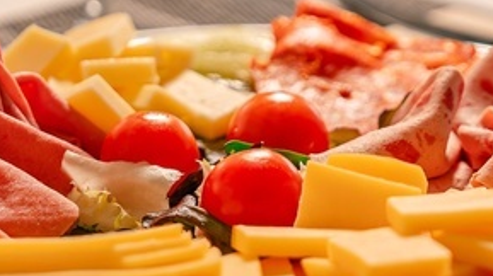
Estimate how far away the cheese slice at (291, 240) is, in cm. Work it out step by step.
Edges: (234, 227), (351, 231)
True size ~ 3.4 cm
Size in pixels = sqrt((351 - 234)**2 + (231 - 227)**2) = 117 px
Focal length ~ 2410 px
Distance = focal length * true size / size in pixels = 2410 * 3.4 / 117 = 70.0 cm
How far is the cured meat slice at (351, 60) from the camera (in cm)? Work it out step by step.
Edges: (280, 17), (465, 70)
True size ~ 7.1 cm
Size in pixels = sqrt((465 - 280)**2 + (70 - 17)**2) = 192 px
Distance = focal length * true size / size in pixels = 2410 * 7.1 / 192 = 89.1 cm
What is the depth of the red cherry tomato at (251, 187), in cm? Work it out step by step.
Edges: (202, 186), (301, 186)
True size ~ 3.1 cm
Size in pixels = 301 - 202 = 99 px
Distance = focal length * true size / size in pixels = 2410 * 3.1 / 99 = 75.5 cm
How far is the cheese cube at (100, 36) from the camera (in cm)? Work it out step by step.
Edges: (71, 49), (135, 28)
True size ~ 2.4 cm
Size in pixels = sqrt((135 - 71)**2 + (49 - 28)**2) = 67 px
Distance = focal length * true size / size in pixels = 2410 * 2.4 / 67 = 86.3 cm
